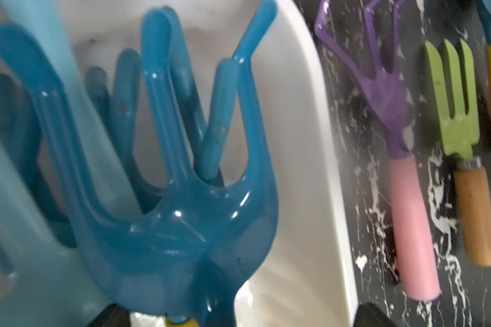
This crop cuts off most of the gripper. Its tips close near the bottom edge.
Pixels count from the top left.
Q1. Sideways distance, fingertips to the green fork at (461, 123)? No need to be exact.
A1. 19 cm to the right

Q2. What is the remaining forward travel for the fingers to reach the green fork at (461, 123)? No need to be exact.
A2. ~17 cm

